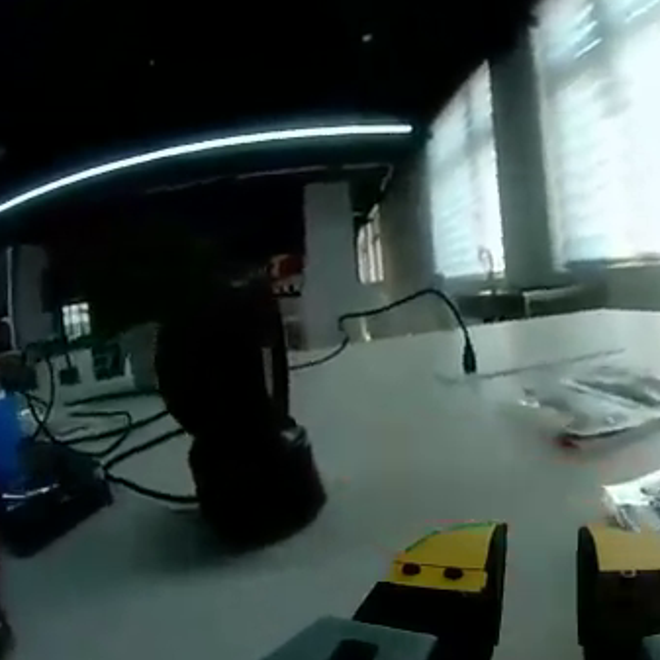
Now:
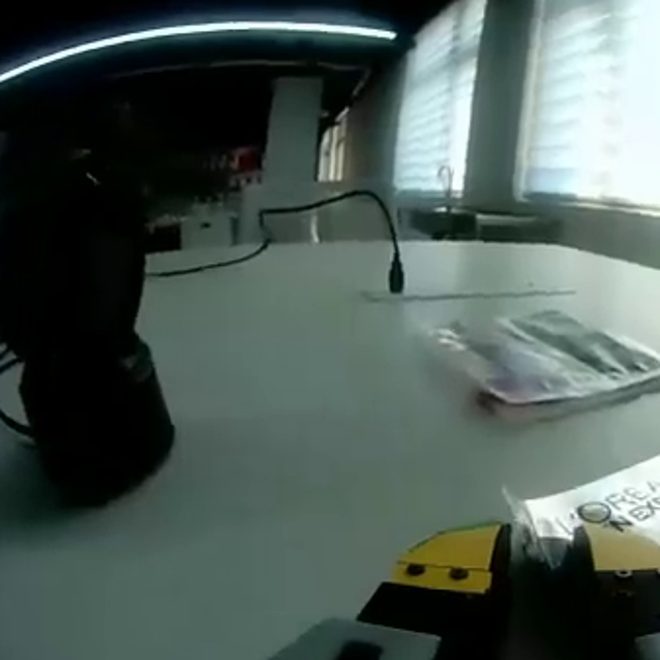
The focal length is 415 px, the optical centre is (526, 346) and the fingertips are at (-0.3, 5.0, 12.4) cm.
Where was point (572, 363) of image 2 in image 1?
[627, 403]
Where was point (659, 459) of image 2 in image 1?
out of view
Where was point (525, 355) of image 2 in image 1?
[590, 402]
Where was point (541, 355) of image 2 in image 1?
[602, 400]
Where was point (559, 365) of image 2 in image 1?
[617, 406]
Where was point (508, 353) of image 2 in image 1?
[575, 403]
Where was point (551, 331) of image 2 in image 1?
[607, 382]
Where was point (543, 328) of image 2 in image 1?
[600, 380]
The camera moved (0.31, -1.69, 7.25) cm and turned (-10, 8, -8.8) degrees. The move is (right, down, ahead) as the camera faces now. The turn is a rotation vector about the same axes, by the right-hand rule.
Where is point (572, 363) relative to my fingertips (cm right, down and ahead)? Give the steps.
Same point in image 1: (627, 403)
Lens distortion: too large to triangulate
Depth by eye ≈ 31.8 cm
Right of the camera = (x - centre x) * depth / focal length = (572 - 526) * 31.8 / 415 = 3.5 cm
Down from the camera = (y - centre y) * depth / focal length = (363 - 346) * 31.8 / 415 = 1.3 cm
Offset = (right, down, depth) - fingertips = (3.5, 1.3, 31.8) - (-0.3, 5.0, 12.4) = (3.8, -3.7, 19.4) cm
Would the fingertips close on that exact spot? no
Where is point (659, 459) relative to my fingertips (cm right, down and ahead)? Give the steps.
Same point in image 1: out of view, so can't triangulate
Depth by eye ≈ 19.3 cm
Right of the camera ≈ 6.5 cm
Down from the camera ≈ 5.6 cm
Offset = (right, down, depth) - fingertips = (6.5, 5.6, 19.3) - (-0.3, 5.0, 12.4) = (6.8, 0.6, 6.9) cm
Would the fingertips close on that exact spot? no
